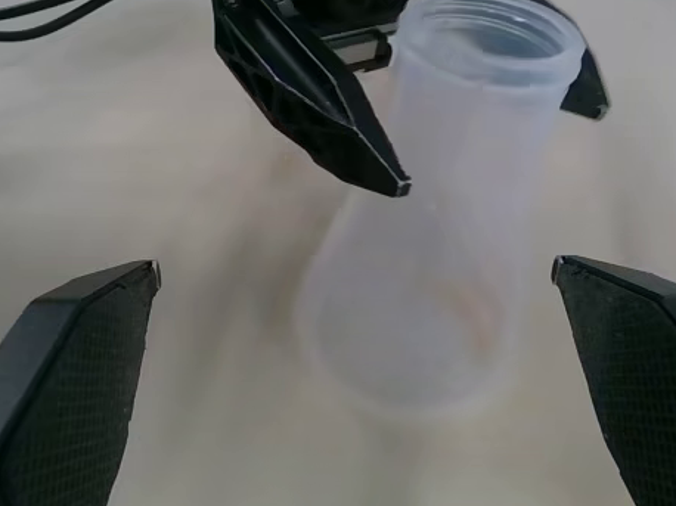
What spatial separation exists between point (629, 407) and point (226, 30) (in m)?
0.129

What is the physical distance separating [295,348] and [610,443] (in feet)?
0.452

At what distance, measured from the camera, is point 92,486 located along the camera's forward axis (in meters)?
0.072

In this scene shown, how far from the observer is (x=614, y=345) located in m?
0.084

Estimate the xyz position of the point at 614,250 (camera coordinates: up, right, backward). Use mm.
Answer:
(1, 120, -253)

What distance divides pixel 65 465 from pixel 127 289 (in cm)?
2.9

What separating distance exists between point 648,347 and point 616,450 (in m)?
0.019

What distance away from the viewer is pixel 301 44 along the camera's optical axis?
14.4cm

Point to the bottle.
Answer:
(437, 210)

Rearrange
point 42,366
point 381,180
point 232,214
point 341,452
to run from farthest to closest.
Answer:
point 232,214 → point 341,452 → point 381,180 → point 42,366

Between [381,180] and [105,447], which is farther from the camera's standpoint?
[381,180]

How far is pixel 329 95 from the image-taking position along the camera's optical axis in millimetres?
139

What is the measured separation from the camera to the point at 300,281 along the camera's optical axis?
0.233m

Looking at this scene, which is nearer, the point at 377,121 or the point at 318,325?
the point at 377,121

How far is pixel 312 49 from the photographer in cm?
14.3

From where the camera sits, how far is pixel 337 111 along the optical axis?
136mm

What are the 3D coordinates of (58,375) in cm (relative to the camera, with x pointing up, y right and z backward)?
(-1.4, -3.1, -6.4)

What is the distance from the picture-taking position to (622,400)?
0.266ft
